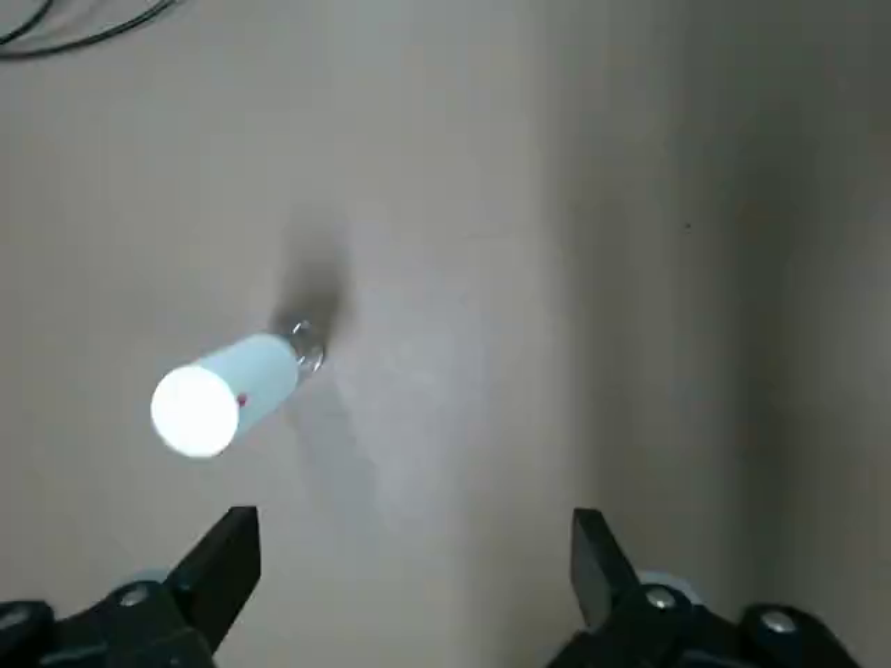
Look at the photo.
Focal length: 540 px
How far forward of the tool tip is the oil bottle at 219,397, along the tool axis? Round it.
Still 0.19 meters.
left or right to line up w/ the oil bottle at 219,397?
Pretty sure it's left.
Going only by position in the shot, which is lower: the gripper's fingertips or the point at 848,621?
In the shot, the point at 848,621 appears lower than the gripper's fingertips.
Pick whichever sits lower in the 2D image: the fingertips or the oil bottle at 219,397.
The fingertips are lower in the 2D image.
